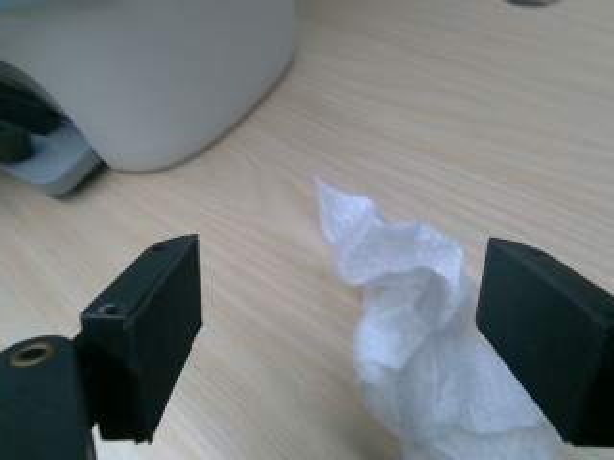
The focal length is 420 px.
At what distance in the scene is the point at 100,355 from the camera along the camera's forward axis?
2.62 inches

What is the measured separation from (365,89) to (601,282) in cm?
17.1

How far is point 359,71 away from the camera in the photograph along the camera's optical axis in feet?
0.93

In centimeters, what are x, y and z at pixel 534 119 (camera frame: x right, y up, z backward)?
(12.9, 6.3, -23.9)

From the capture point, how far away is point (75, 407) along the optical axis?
0.05 metres

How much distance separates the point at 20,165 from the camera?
0.737ft

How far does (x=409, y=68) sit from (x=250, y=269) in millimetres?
179

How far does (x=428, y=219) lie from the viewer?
205 mm

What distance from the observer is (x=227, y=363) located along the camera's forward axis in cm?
17.3

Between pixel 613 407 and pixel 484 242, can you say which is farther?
pixel 484 242

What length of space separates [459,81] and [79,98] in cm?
22.0

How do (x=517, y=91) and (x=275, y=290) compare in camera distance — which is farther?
(x=517, y=91)

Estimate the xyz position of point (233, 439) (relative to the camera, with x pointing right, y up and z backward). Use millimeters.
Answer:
(-28, -79, -155)

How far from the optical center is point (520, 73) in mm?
265

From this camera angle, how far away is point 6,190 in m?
0.25

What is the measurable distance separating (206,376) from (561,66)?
0.28m

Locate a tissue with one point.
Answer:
(415, 317)

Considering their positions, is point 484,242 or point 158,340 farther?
point 484,242
